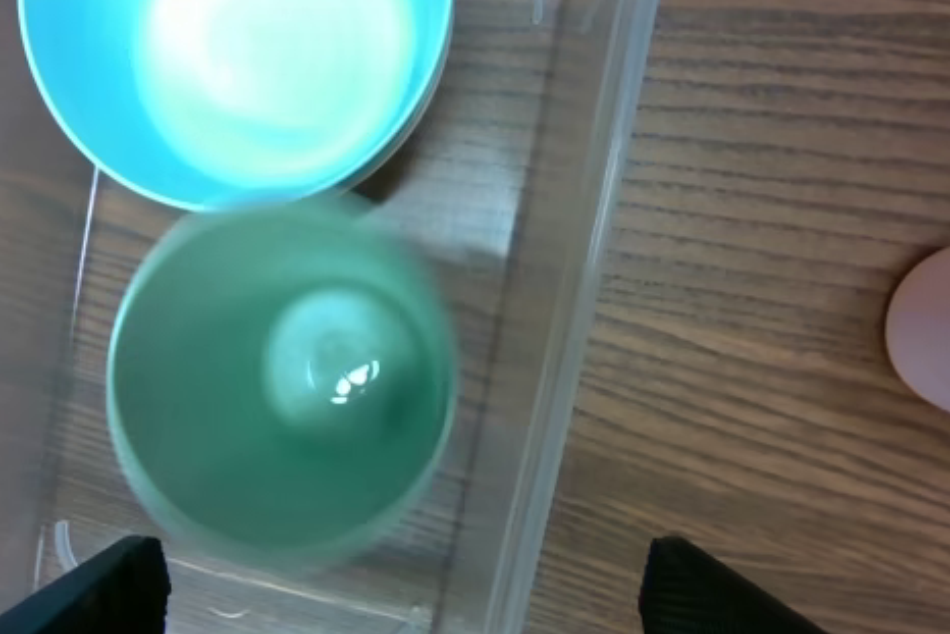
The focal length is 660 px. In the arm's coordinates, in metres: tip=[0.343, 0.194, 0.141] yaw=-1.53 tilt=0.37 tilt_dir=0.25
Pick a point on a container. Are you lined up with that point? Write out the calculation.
Container: at (388, 628)
Spot straight below the gripper: (428, 402)
Offset right in the picture ≈ -0.014 m
Offset up in the picture ≈ -0.088 m
Picture right, in the arm's axes = (cos(yaw), sin(yaw)) = (cos(-1.53), sin(-1.53)) = (0.041, -0.999)
Picture up, in the arm's axes = (-sin(yaw), cos(yaw)) = (0.999, 0.041)
Move = offset right × picture right + offset up × picture up = -0.014 × (0.041, -0.999) + (-0.088) × (0.999, 0.041) = (-0.088, 0.010) m
New position = tip + move = (0.343, 0.194) + (-0.088, 0.010) = (0.255, 0.204) m
Length of the move = √((-0.088)² + 0.010²) = 0.089 m
Lined up (within 0.02 m)? 0.089 ≥ 0.02, so no
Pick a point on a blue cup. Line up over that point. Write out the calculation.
Blue cup: at (239, 80)
Spot straight below the gripper: (428, 402)
Offset right in the picture ≈ -0.063 m
Offset up in the picture ≈ 0.112 m
Picture right, in the arm's axes = (cos(yaw), sin(yaw)) = (cos(-1.53), sin(-1.53)) = (0.041, -0.999)
Picture up, in the arm's axes = (-sin(yaw), cos(yaw)) = (0.999, 0.041)
Move = offset right × picture right + offset up × picture up = -0.063 × (0.041, -0.999) + 0.112 × (0.999, 0.041) = (0.109, 0.068) m
New position = tip + move = (0.343, 0.194) + (0.109, 0.068) = (0.452, 0.262) m
Length of the move = √(0.109² + 0.068²) = 0.128 m
Lined up before moving (within 0.02 m)? 0.128 ≥ 0.02, so no
